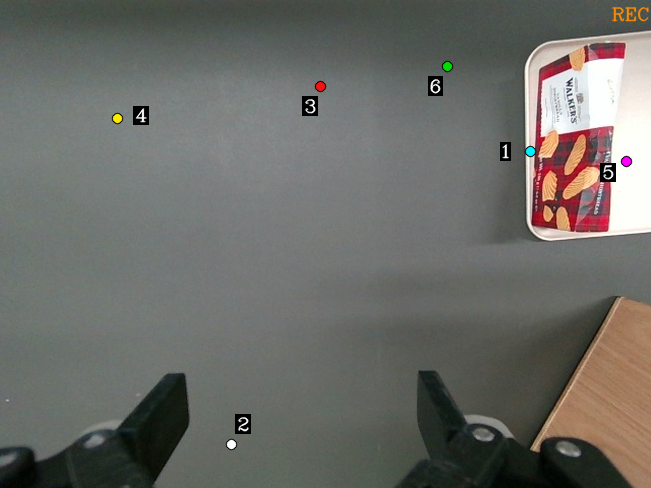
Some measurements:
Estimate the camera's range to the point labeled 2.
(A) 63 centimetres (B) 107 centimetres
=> (A) 63 centimetres
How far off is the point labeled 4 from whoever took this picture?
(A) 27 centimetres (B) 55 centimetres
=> (B) 55 centimetres
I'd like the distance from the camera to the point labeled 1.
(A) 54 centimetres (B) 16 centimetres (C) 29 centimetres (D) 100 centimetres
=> (A) 54 centimetres
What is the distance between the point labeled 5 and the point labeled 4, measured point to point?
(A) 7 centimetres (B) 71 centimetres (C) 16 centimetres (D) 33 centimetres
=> (B) 71 centimetres
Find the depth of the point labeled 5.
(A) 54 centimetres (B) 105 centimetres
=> (A) 54 centimetres
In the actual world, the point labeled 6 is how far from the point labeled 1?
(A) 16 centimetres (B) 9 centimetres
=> (A) 16 centimetres
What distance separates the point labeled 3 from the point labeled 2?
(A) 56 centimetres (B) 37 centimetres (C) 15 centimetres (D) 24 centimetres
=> (A) 56 centimetres
